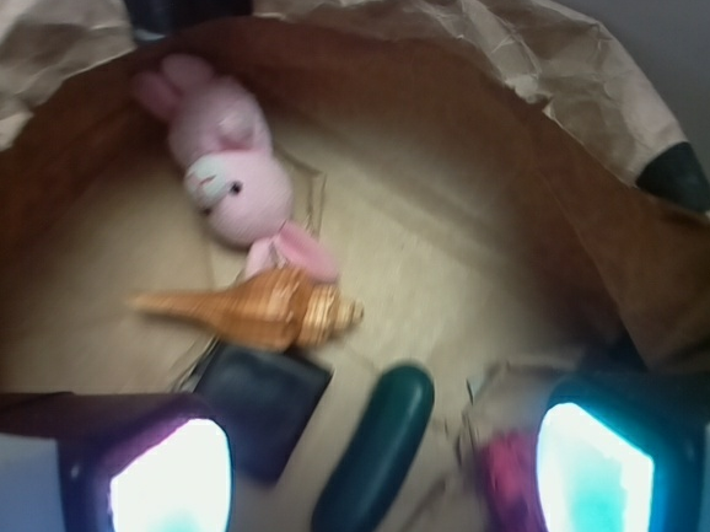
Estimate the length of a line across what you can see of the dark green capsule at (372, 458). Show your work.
Actual size ≈ 2.4 cm
Endpoints: (348, 446), (406, 475)
Size in the image = √((406 - 348)² + (475 - 446)²) = 65 px
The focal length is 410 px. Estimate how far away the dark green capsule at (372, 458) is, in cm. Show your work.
Distance from the camera = focal length · actual size / size in the image = 410 · 2.4 / 65 = 15.1 cm
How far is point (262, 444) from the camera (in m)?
0.144
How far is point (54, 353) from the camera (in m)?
0.156
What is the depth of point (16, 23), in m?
0.090
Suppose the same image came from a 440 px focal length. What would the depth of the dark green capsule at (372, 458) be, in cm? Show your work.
Distance from the camera = focal length · actual size / size in the image = 440 · 2.4 / 65 = 16.2 cm
